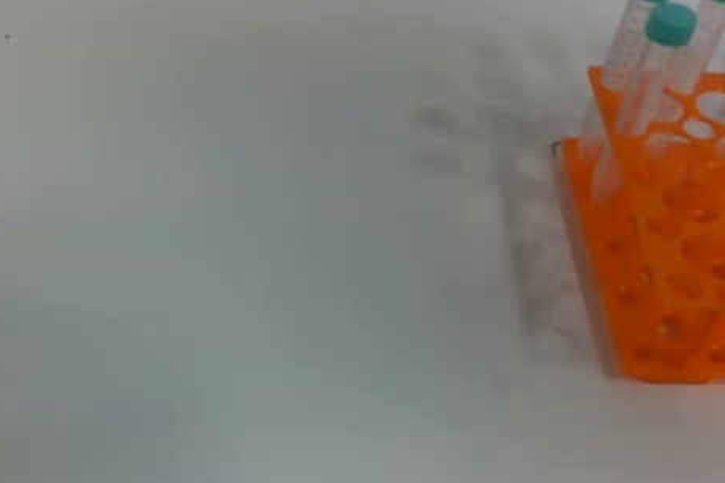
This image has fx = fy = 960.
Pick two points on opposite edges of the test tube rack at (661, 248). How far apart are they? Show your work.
Physical size ≈ 13.9 cm
Edge pixels: (652, 122), (652, 381)
Apparent size = 381 − 122 = 259 px
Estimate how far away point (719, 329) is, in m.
0.467
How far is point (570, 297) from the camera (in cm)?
51.9
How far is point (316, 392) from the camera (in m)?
0.472
